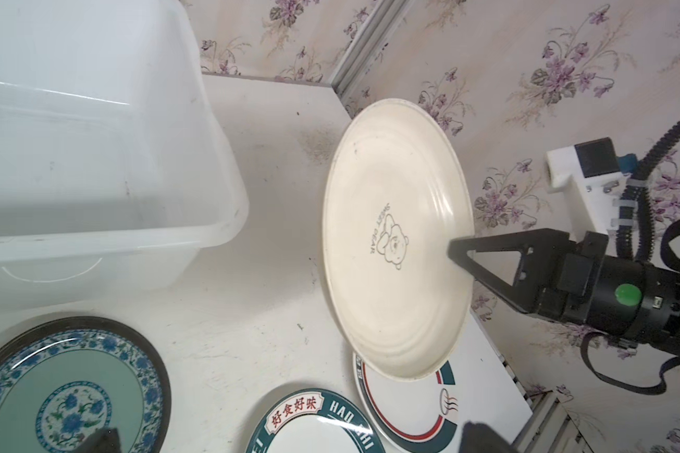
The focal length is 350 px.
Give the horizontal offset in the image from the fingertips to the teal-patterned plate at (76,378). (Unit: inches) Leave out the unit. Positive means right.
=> -7.5
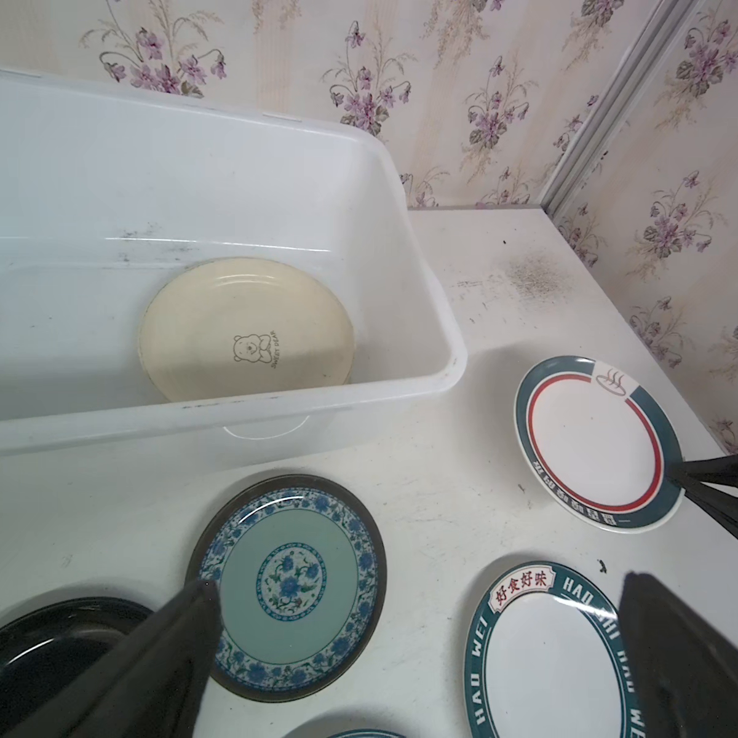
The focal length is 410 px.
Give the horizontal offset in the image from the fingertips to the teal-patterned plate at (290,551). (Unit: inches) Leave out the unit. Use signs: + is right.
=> -4.4
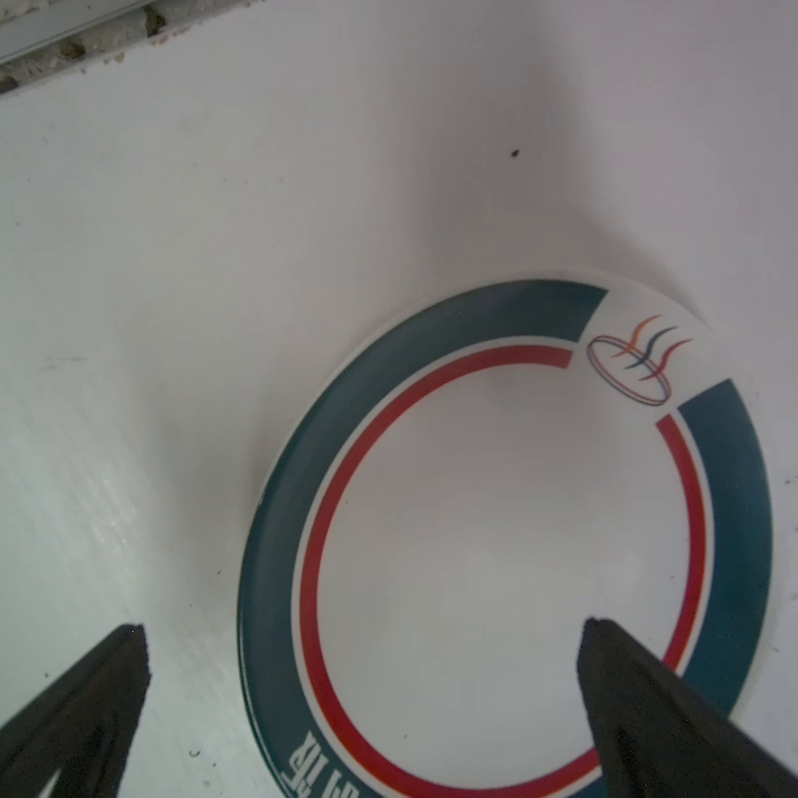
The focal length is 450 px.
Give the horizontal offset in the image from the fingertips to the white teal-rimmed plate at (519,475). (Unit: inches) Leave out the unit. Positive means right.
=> 1.9
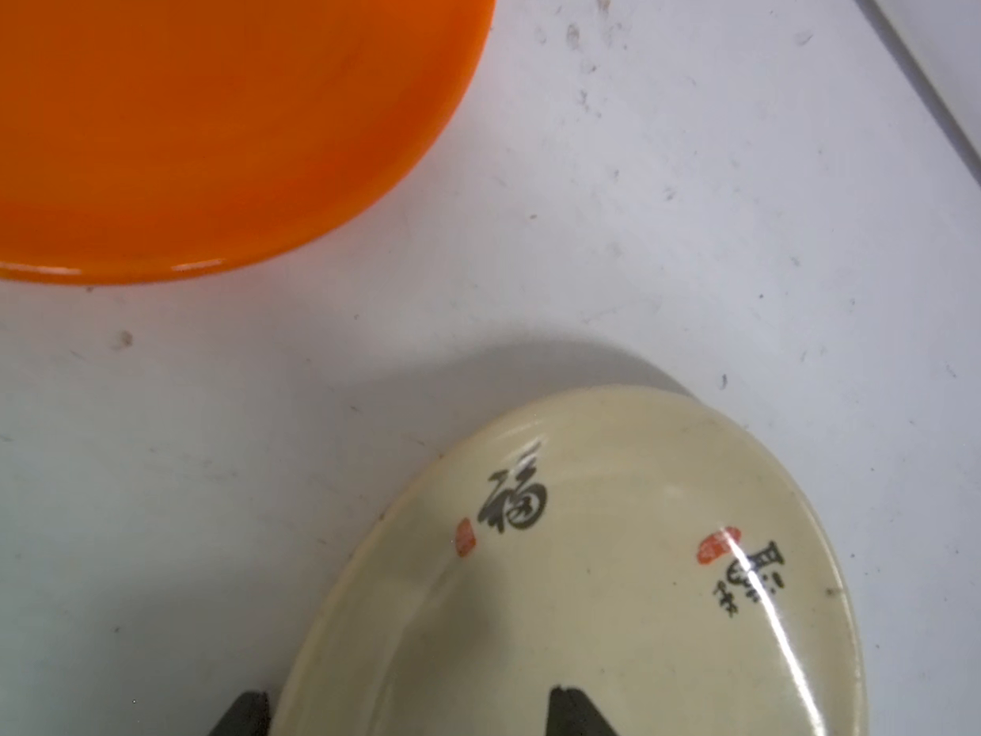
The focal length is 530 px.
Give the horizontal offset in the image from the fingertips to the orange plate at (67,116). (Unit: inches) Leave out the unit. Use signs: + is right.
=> -2.0
